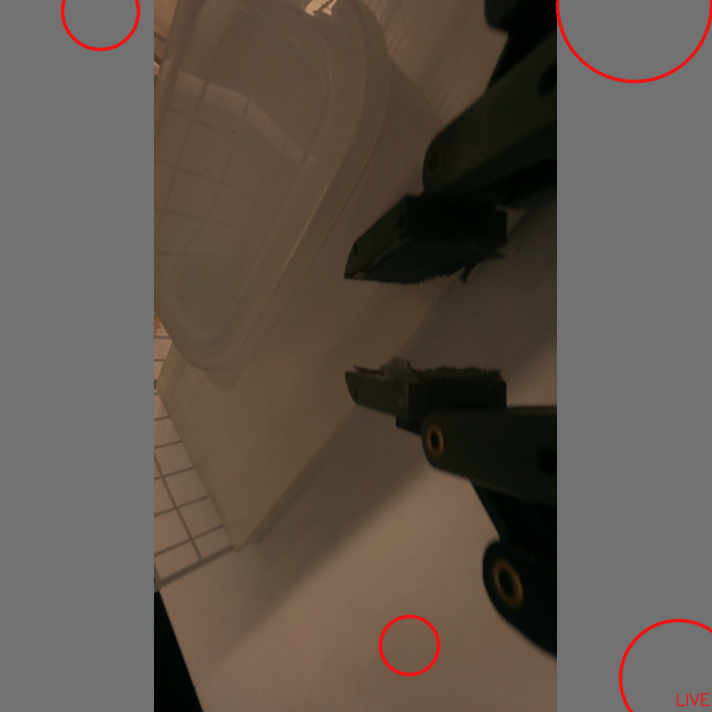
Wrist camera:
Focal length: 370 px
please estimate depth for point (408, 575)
179 millimetres.
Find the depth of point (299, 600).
228 millimetres.
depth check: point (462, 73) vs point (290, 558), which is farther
Point (290, 558).
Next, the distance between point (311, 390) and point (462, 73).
151 millimetres.
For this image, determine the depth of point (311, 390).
193 millimetres.
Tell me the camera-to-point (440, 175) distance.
67 millimetres.
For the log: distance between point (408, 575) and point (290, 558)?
87 millimetres.
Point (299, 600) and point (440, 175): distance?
252 millimetres.
